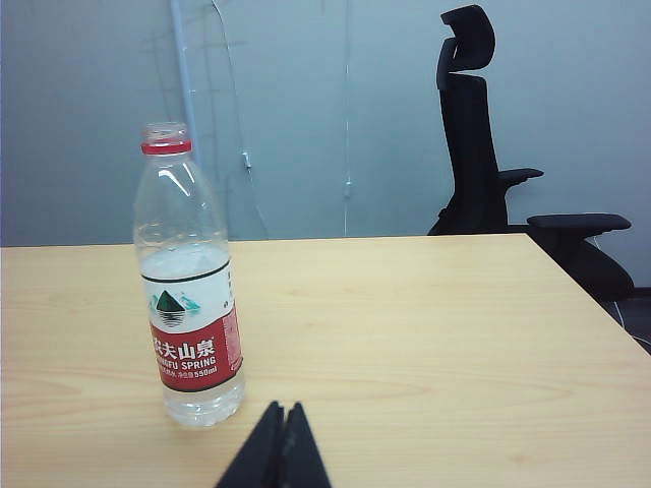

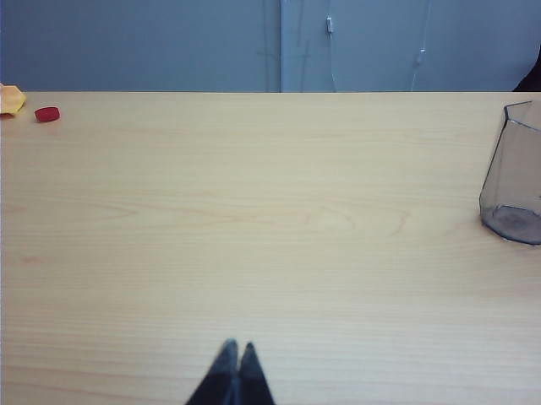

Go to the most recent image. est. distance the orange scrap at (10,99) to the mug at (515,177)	70.7 cm
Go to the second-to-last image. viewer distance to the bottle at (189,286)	30.9 cm
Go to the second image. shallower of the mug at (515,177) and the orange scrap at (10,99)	the mug
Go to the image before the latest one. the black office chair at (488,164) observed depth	120.5 cm
